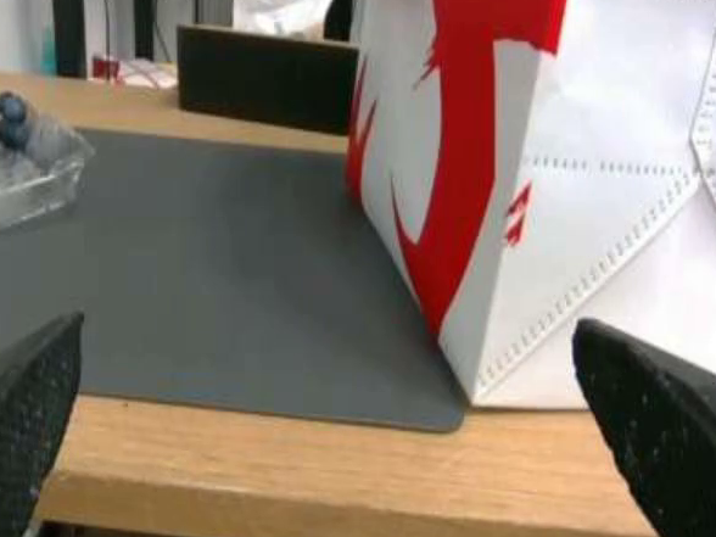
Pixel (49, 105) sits 68.7 centimeters from the camera.
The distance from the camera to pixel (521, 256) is 28.5 centimeters.
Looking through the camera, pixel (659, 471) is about 10.2 centimeters away.
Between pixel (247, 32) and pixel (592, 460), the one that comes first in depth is pixel (592, 460).
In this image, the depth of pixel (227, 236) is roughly 43.5 centimeters.
